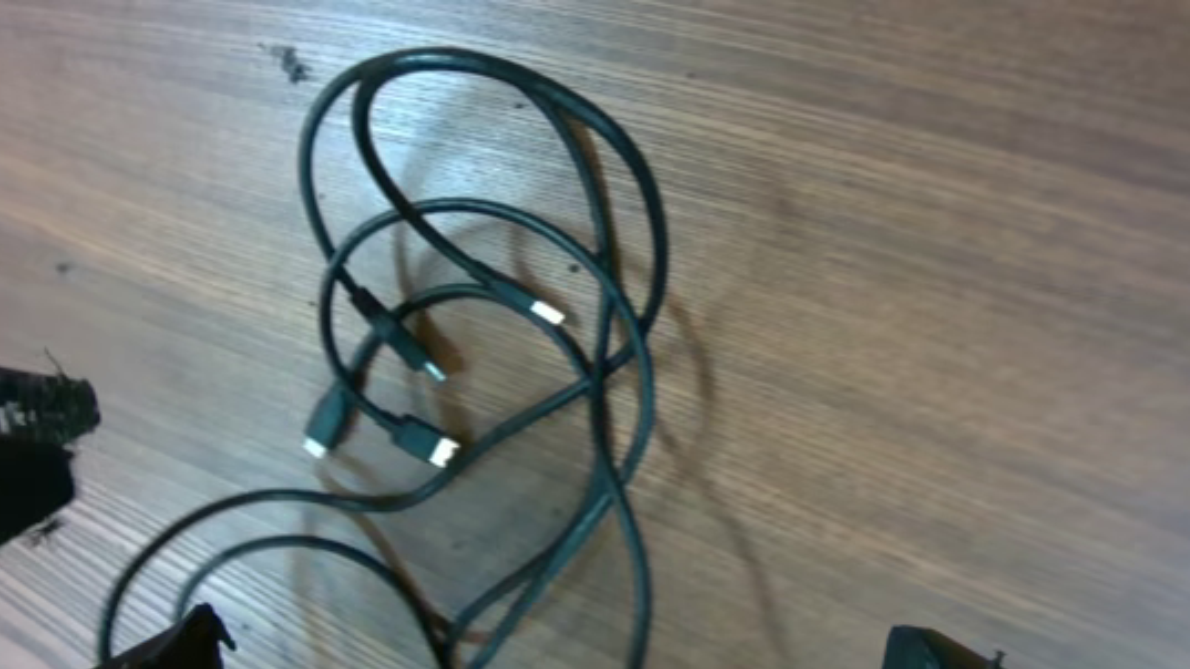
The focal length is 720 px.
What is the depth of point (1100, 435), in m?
0.240
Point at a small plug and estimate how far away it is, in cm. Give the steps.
Pixel: (417, 435)
Endpoints: (397, 427), (452, 455)
Size in the image = sqrt((452 - 397)^2 + (455 - 427)^2) = 62 px
True size ≈ 2.8 cm
Depth = focal length * true size / size in the image = 720 * 2.8 / 62 = 32.5 cm
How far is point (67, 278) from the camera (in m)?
0.386
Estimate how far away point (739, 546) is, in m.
0.284
